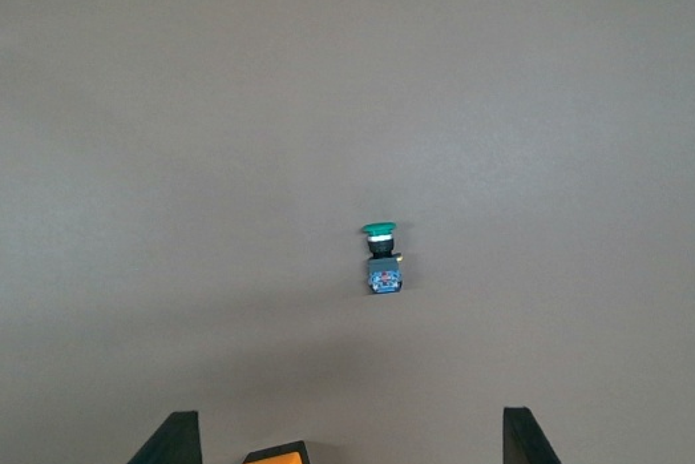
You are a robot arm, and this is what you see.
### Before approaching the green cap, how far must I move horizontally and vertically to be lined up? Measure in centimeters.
0.3 cm right, 1.4 cm up.

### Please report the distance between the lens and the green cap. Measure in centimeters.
57.2 cm.

